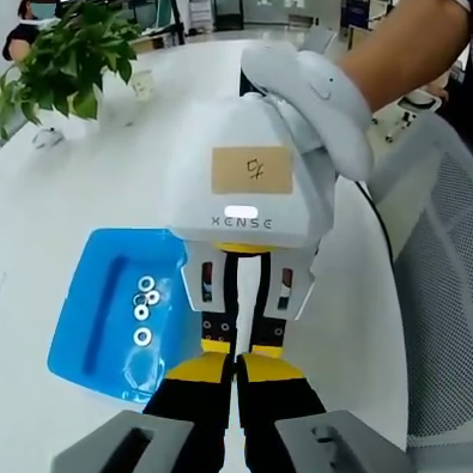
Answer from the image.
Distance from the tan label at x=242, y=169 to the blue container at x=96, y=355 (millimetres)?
254 mm
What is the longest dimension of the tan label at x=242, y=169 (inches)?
1.0 in
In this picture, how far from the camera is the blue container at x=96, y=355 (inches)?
8.8 in
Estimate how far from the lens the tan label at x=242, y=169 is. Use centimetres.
7.8 cm
